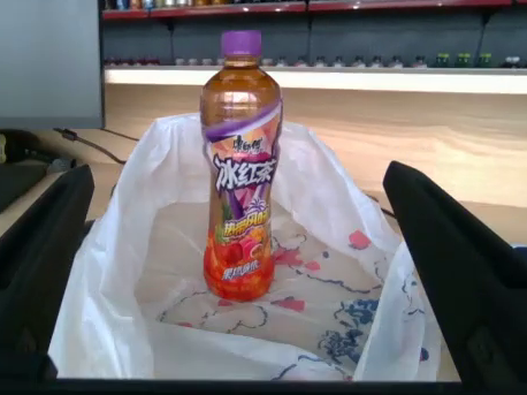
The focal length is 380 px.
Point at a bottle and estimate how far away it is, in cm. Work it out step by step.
Location: (242, 167)
Opposite edges: (211, 171), (275, 171)
Size in pixels = 275 - 211 = 64 px
Physical size ≈ 5.1 cm
Distance from the camera = focal length × physical size / size in pixels = 380 × 5.1 / 64 = 30.3 cm
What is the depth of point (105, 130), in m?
0.638
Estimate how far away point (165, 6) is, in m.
1.835
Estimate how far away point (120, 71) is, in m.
0.523
